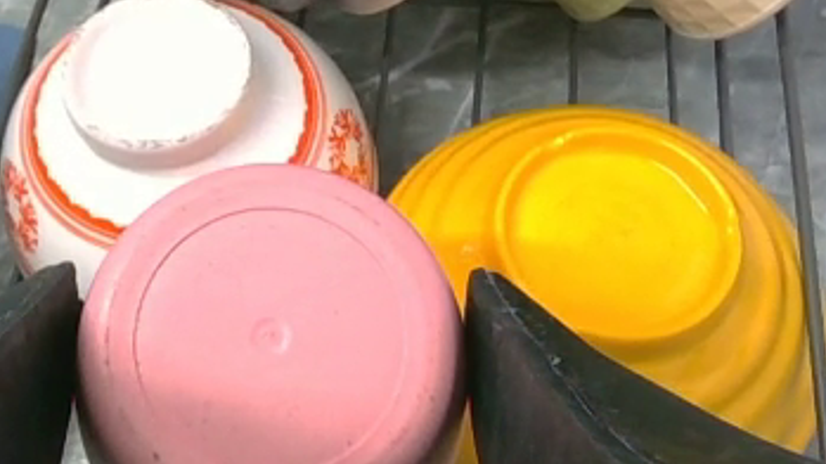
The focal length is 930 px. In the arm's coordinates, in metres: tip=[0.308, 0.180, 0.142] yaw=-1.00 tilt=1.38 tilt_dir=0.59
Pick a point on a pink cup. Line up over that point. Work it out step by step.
Pink cup: pixel (270, 332)
Spot straight below the gripper: (269, 294)
Offset right in the picture ≈ 0.004 m
Offset up in the picture ≈ -0.013 m
Picture right, in the arm's axes = (cos(yaw), sin(yaw)) = (cos(-1.00), sin(-1.00)) = (0.540, -0.841)
Picture up, in the arm's axes = (-sin(yaw), cos(yaw)) = (0.841, 0.540)
Move = offset right × picture right + offset up × picture up = 0.004 × (0.540, -0.841) + (-0.013) × (0.841, 0.540) = (-0.009, -0.010) m
Goal = tip + move = (0.308, 0.180) + (-0.009, -0.010) = (0.299, 0.170) m
Length of the move = √((-0.009)² + (-0.010)²) = 0.013 m
Lined up already (within 0.02 m)? 0.013 < 0.02, so yes
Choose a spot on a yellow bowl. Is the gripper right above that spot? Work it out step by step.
Yellow bowl: pixel (618, 218)
Spot straight below the gripper: (269, 294)
Offset right in the picture ≈ 0.073 m
Offset up in the picture ≈ 0.041 m
Picture right, in the arm's axes = (cos(yaw), sin(yaw)) = (cos(-1.00), sin(-1.00)) = (0.540, -0.841)
Picture up, in the arm's axes = (-sin(yaw), cos(yaw)) = (0.841, 0.540)
Move = offset right × picture right + offset up × picture up = 0.073 × (0.540, -0.841) + 0.041 × (0.841, 0.540) = (0.074, -0.039) m
Goal = tip + move = (0.308, 0.180) + (0.074, -0.039) = (0.382, 0.141) m
Length of the move = √(0.074² + (-0.039)²) = 0.084 m
Lined up (within 0.02 m)? 0.084 ≥ 0.02, so no
